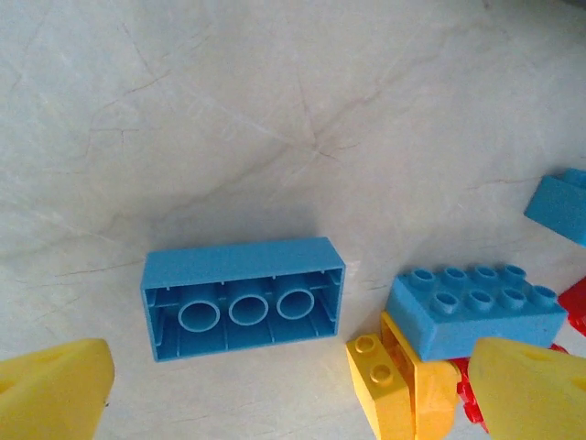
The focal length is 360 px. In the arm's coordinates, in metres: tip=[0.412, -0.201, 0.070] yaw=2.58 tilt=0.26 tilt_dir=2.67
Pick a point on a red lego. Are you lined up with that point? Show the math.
Red lego: at (572, 300)
Spot straight below the gripper: (267, 292)
Offset right in the picture ≈ 0.164 m
Offset up in the picture ≈ -0.046 m
Picture right, in the arm's axes = (cos(yaw), sin(yaw)) = (cos(2.58), sin(2.58)) = (-0.846, 0.533)
Picture up, in the arm's axes = (-sin(yaw), cos(yaw)) = (-0.533, -0.846)
Move = offset right × picture right + offset up × picture up = 0.164 × (-0.846, 0.533) + (-0.046) × (-0.533, -0.846) = (-0.114, 0.126) m
Target = tip + move = (0.412, -0.201) + (-0.114, 0.126) = (0.298, -0.075) m
Length of the move = √((-0.114)² + 0.126²) = 0.170 m
Lined up (within 0.02 m)? 0.170 ≥ 0.02, so no
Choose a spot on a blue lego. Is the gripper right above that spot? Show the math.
Blue lego: at (234, 297)
Spot straight below the gripper: (267, 292)
Offset right in the picture ≈ -0.011 m
Offset up in the picture ≈ 0.000 m
Picture right, in the arm's axes = (cos(yaw), sin(yaw)) = (cos(2.58), sin(2.58)) = (-0.846, 0.533)
Picture up, in the arm's axes = (-sin(yaw), cos(yaw)) = (-0.533, -0.846)
Move = offset right × picture right + offset up × picture up = -0.011 × (-0.846, 0.533) + 0.000 × (-0.533, -0.846) = (0.009, -0.006) m
Target = tip + move = (0.412, -0.201) + (0.009, -0.006) = (0.421, -0.207) m
Length of the move = √(0.009² + (-0.006)²) = 0.011 m
Lined up (within 0.02 m)? 0.011 < 0.02, so yes
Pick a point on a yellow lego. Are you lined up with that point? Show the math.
Yellow lego: at (381, 389)
Spot straight below the gripper: (267, 292)
Offset right in the picture ≈ 0.044 m
Offset up in the picture ≈ -0.053 m
Picture right, in the arm's axes = (cos(yaw), sin(yaw)) = (cos(2.58), sin(2.58)) = (-0.846, 0.533)
Picture up, in the arm's axes = (-sin(yaw), cos(yaw)) = (-0.533, -0.846)
Move = offset right × picture right + offset up × picture up = 0.044 × (-0.846, 0.533) + (-0.053) × (-0.533, -0.846) = (-0.009, 0.068) m
Target = tip + move = (0.412, -0.201) + (-0.009, 0.068) = (0.403, -0.133) m
Length of the move = √((-0.009)² + 0.068²) = 0.069 m
Lined up (within 0.02 m)? 0.069 ≥ 0.02, so no
